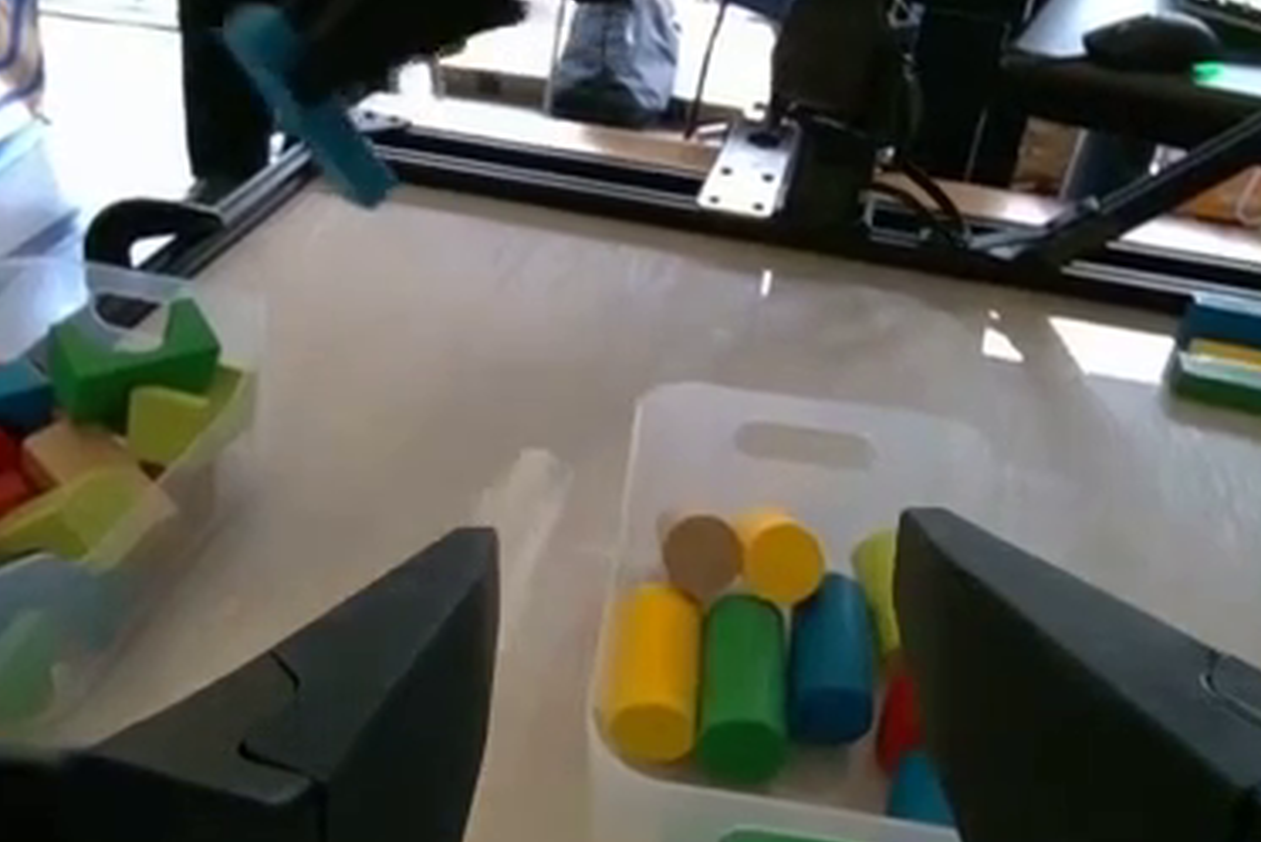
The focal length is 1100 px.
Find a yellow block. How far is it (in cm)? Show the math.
Location: (650, 691)
Edge pixels: (608, 670), (696, 675)
Size in pixels = √((696 - 608)² + (675 - 670)²) = 88 px
Physical size ≈ 3.0 cm
Distance from the camera = focal length × physical size / size in pixels = 1100 × 3.0 / 88 = 37.5 cm
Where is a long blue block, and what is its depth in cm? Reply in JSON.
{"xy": [1242, 319], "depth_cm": 63.3}
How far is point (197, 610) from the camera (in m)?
0.434
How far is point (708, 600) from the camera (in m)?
0.405
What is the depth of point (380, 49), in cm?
36.3
